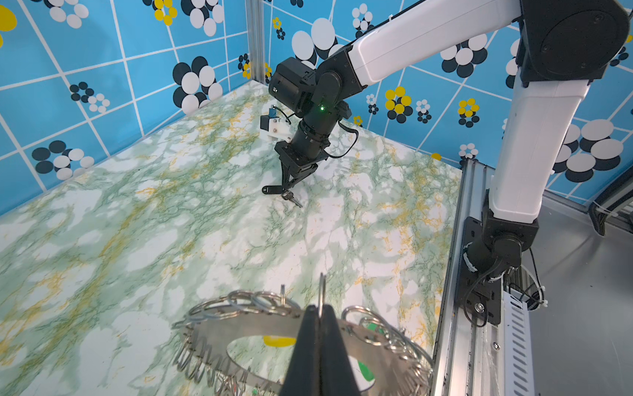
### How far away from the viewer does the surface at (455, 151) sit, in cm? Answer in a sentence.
Measured from the camera, the surface at (455, 151) is 69.7 cm away.

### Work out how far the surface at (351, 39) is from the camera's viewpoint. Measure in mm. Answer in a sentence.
The surface at (351, 39) sits 649 mm from the camera.

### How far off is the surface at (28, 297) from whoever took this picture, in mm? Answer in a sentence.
The camera is separated from the surface at (28, 297) by 365 mm.

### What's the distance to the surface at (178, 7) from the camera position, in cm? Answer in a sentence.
The camera is separated from the surface at (178, 7) by 53.9 cm.

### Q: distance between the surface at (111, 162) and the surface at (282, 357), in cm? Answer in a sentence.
Measured in 3D, the distance from the surface at (111, 162) to the surface at (282, 357) is 50.6 cm.

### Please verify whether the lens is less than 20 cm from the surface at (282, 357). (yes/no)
no

